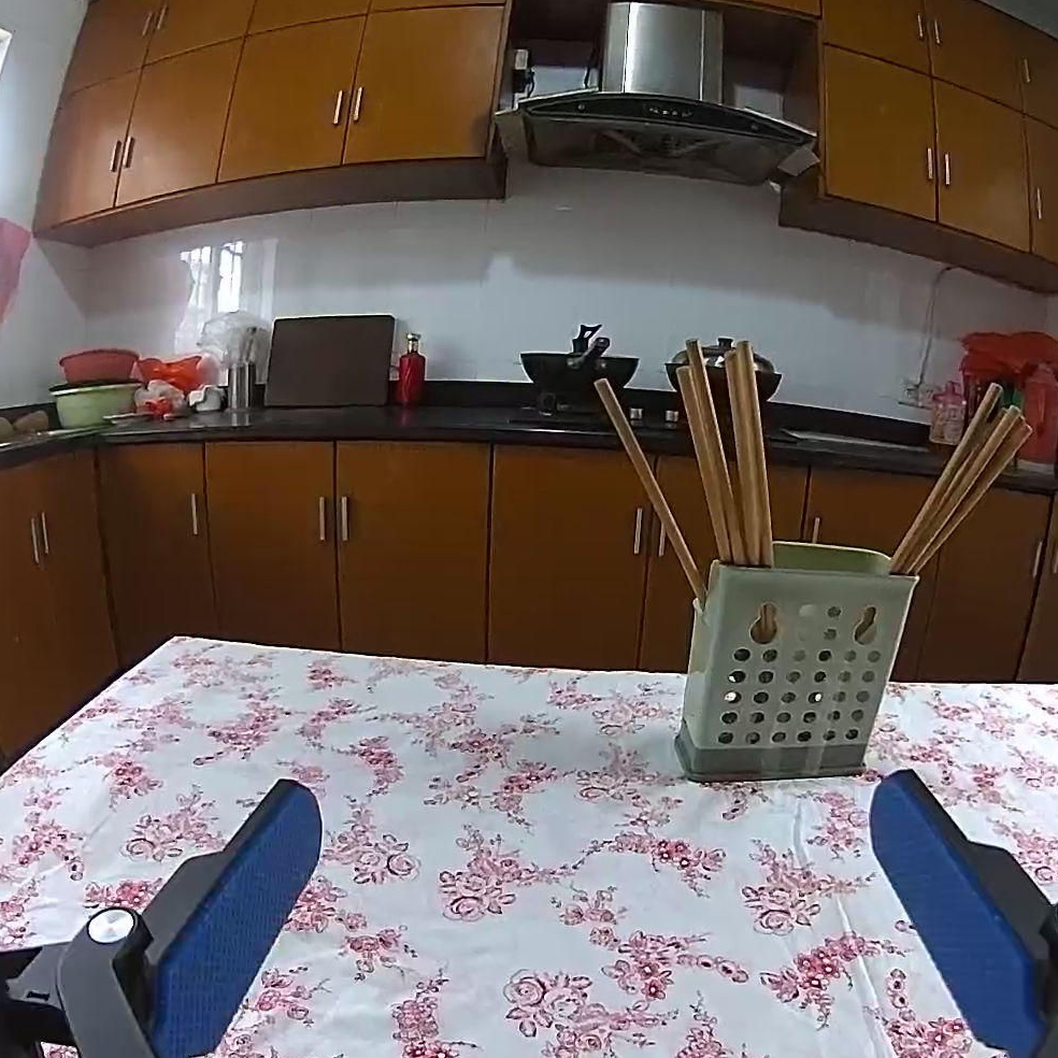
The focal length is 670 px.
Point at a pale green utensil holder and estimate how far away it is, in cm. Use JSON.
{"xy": [792, 652], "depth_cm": 38.4}
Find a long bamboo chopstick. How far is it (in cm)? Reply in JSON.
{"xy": [709, 457], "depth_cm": 32.3}
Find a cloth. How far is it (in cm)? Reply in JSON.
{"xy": [572, 1011], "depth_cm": 22.9}
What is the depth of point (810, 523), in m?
1.570
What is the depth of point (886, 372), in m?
2.013
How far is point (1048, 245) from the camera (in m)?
1.542
